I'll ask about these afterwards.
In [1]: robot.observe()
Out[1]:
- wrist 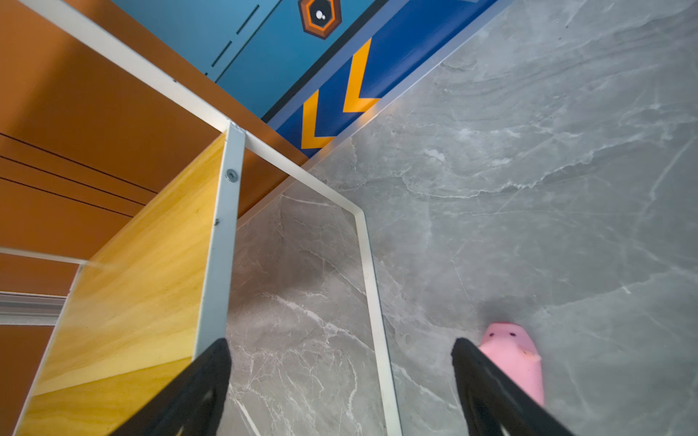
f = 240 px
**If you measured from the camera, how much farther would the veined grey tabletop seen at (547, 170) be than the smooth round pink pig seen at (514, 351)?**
4.1cm

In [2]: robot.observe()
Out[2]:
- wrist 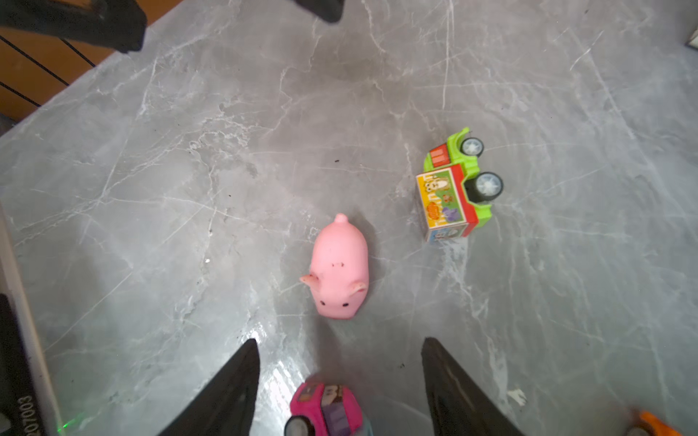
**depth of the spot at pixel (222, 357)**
13.9cm

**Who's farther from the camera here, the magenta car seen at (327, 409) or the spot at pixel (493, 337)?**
the spot at pixel (493, 337)

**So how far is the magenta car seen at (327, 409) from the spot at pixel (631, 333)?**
14.7cm

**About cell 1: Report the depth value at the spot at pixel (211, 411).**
8.2cm

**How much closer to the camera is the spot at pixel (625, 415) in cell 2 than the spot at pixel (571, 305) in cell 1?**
4.6cm

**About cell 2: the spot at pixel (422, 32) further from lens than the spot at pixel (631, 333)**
yes

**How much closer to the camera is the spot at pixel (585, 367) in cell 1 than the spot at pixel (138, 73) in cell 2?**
8.3cm

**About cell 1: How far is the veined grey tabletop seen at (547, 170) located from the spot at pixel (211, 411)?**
24.2cm

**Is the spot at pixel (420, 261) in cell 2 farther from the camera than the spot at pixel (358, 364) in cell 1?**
no

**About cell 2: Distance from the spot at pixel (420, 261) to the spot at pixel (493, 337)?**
4.8cm

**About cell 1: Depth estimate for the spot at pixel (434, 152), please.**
24.6cm

